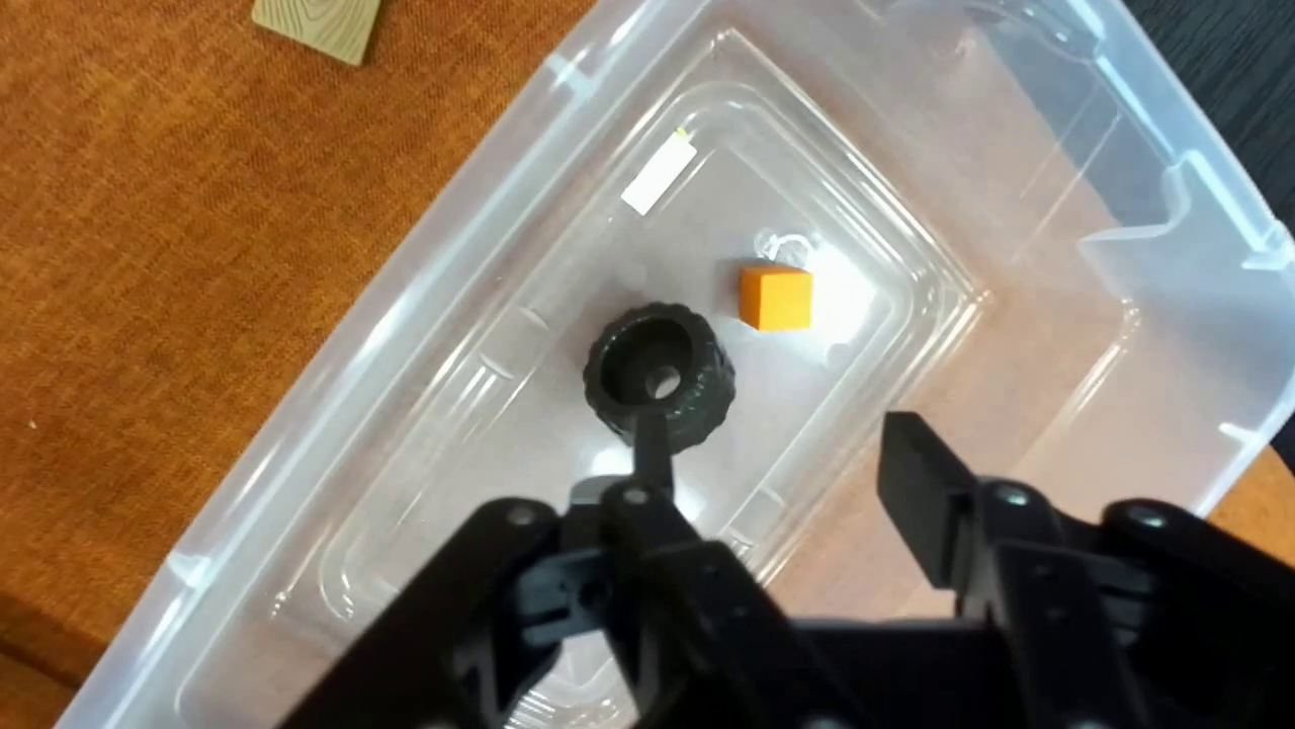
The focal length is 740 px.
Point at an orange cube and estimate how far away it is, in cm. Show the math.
Location: (776, 304)
Edges: (739, 297), (812, 301)
Span in the image = √((812 - 739)² + (301 - 297)²) = 73 px
True span ≈ 3.2 cm
Depth = focal length · true span / span in the image = 740 · 3.2 / 73 = 32.4 cm
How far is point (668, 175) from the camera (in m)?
0.323
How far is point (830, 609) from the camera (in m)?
0.355
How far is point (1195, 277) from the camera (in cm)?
26.2
